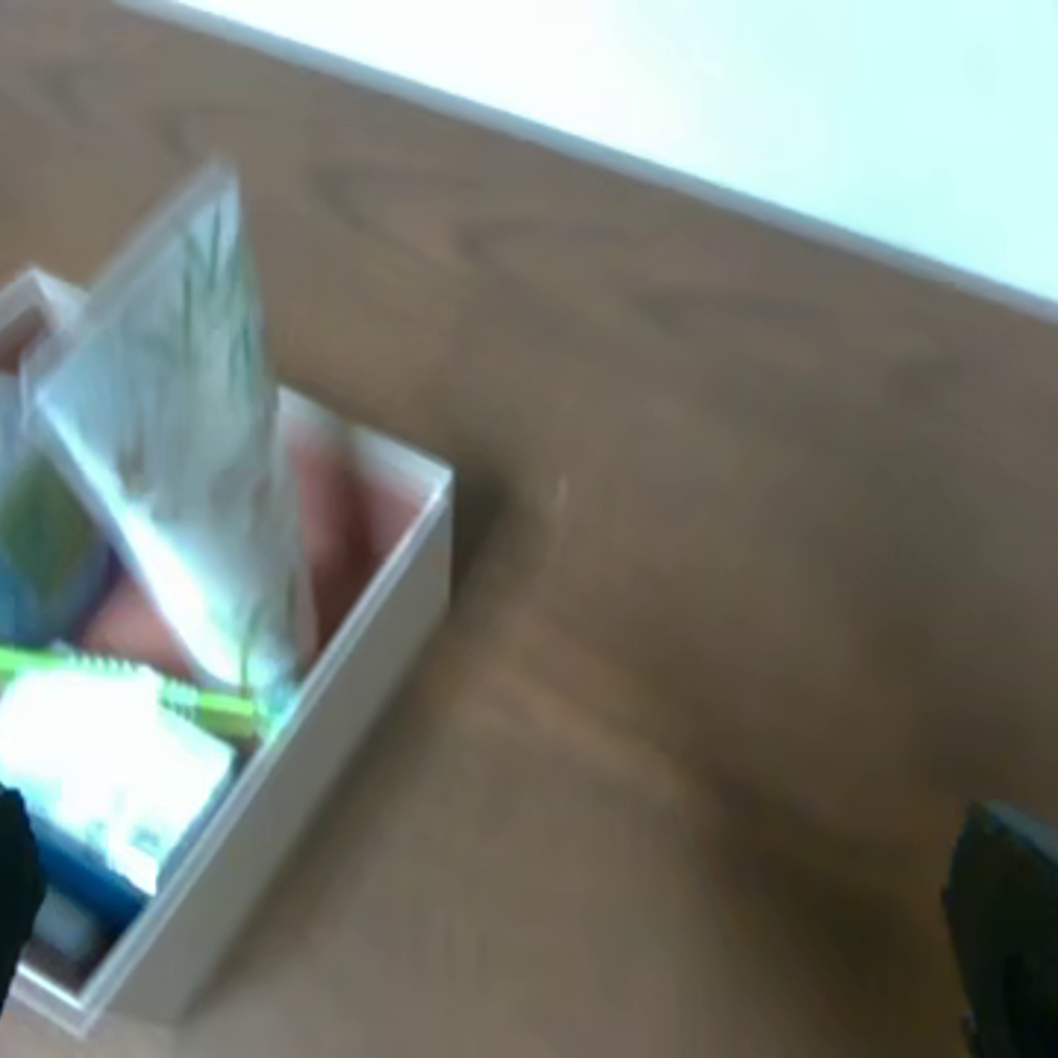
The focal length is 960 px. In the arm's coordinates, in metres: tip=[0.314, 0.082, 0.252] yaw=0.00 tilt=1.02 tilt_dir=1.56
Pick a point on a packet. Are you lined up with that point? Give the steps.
Packet: pixel (148, 380)
Going straight down, the gripper lands: below the image
Error right in the image ≈ -0.078 m
Error up in the image ≈ 0.129 m
Image right, in the arm's axes = (cos(yaw), sin(yaw)) = (cos(0.00), sin(0.00)) = (1.000, 0.000)
Image up, in the arm's axes = (-sin(yaw), cos(yaw)) = (0.000, 1.000)
Move = error right × image right + error up × image up = -0.078 × (1.000, 0.000) + 0.129 × (0.000, 1.000) = (-0.078, 0.129) m
New position = tip + move = (0.314, 0.082) + (-0.078, 0.129) = (0.236, 0.211) m
Length of the move = √((-0.078)² + 0.129²) = 0.151 m
Lined up (within 0.02 m)? 0.151 ≥ 0.02, so no
